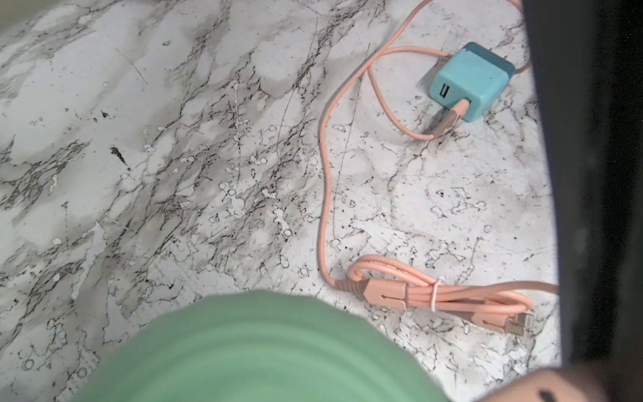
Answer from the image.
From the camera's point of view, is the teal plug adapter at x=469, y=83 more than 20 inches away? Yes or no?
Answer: No.
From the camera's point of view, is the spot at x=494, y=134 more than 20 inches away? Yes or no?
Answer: No.
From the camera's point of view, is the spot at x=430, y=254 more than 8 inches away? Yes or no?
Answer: Yes.
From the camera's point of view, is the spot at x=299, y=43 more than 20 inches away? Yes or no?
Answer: No.
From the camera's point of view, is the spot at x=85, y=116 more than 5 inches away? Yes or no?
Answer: Yes.
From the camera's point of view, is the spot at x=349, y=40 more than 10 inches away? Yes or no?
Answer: Yes.
